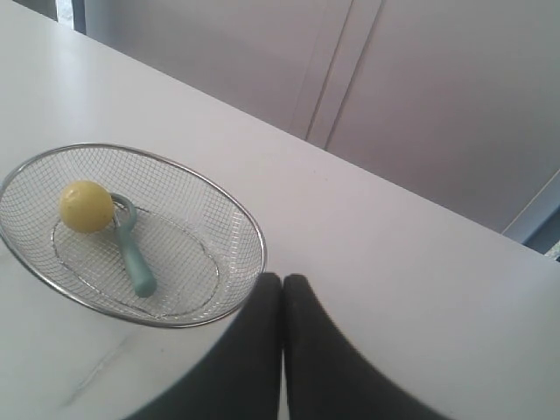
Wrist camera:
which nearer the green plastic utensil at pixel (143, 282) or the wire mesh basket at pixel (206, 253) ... The green plastic utensil.
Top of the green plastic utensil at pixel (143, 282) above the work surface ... 1.1 inches.
